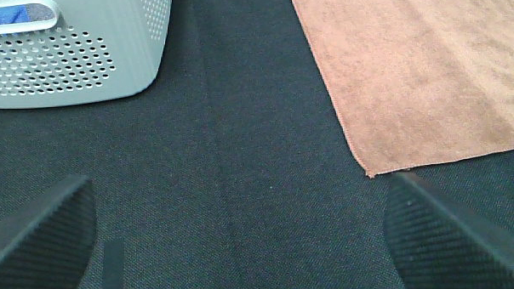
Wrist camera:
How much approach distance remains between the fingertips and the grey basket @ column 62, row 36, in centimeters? 28.7 cm
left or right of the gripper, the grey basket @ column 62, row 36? Left
